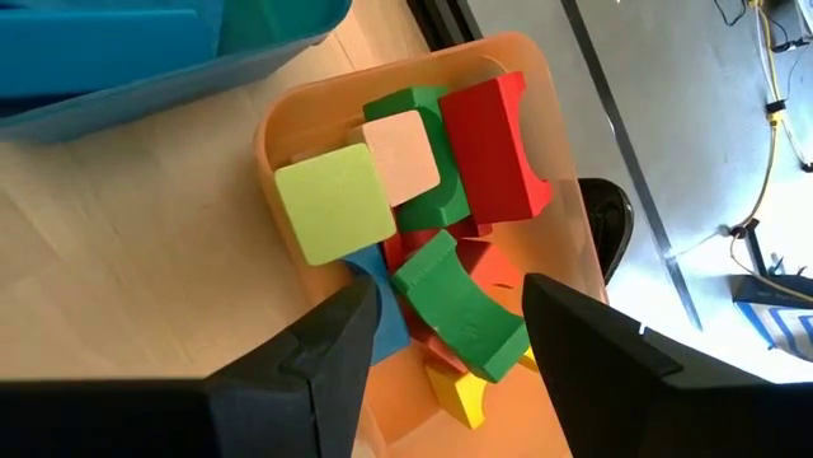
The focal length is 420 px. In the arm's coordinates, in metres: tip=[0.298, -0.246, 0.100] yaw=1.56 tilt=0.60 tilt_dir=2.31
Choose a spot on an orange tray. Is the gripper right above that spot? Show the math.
Orange tray: pixel (410, 430)
Where the gripper would land: (330, 271)
Error right in the picture: about 0.044 m
Error up in the picture: about -0.086 m
Picture right, in the arm's axes = (cos(yaw), sin(yaw)) = (cos(1.56), sin(1.56)) = (0.011, 1.000)
Picture up, in the arm's axes = (-sin(yaw), cos(yaw)) = (-1.000, 0.011)
Move = error right * picture right + error up * picture up = 0.044 * (0.011, 1.000) + (-0.086) * (-1.000, 0.011) = (0.086, 0.043) m
Target = tip + move = (0.298, -0.246) + (0.086, 0.043) = (0.384, -0.203) m
Length of the move = sqrt(0.086^2 + 0.043^2) = 0.096 m
Lined up (within 0.02 m)? 0.096 >= 0.02, so no
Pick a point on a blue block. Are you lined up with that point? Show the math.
Blue block: pixel (365, 261)
Where the gripper would land: (330, 271)
Error right in the picture: about 0.006 m
Error up in the picture: about 0.006 m
Picture right, in the arm's axes = (cos(yaw), sin(yaw)) = (cos(1.56), sin(1.56)) = (0.011, 1.000)
Picture up, in the arm's axes = (-sin(yaw), cos(yaw)) = (-1.000, 0.011)
Move = error right * picture right + error up * picture up = 0.006 * (0.011, 1.000) + 0.006 * (-1.000, 0.011) = (-0.006, 0.006) m
Target = tip + move = (0.298, -0.246) + (-0.006, 0.006) = (0.292, -0.240) m
Length of the move = sqrt((-0.006)^2 + 0.006^2) = 0.008 m
Lined up (within 0.02 m)? 0.008 < 0.02, so yes
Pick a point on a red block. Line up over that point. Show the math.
Red block: pixel (510, 195)
Where the gripper would land: (330, 271)
Error right in the picture: about 0.061 m
Error up in the picture: about 0.035 m
Picture right, in the arm's axes = (cos(yaw), sin(yaw)) = (cos(1.56), sin(1.56)) = (0.011, 1.000)
Picture up, in the arm's axes = (-sin(yaw), cos(yaw)) = (-1.000, 0.011)
Move = error right * picture right + error up * picture up = 0.061 * (0.011, 1.000) + 0.035 * (-1.000, 0.011) = (-0.034, 0.061) m
Target = tip + move = (0.298, -0.246) + (-0.034, 0.061) = (0.264, -0.185) m
Length of the move = sqrt((-0.034)^2 + 0.061^2) = 0.070 m
Lined up already (within 0.02 m)? 0.070 >= 0.02, so no
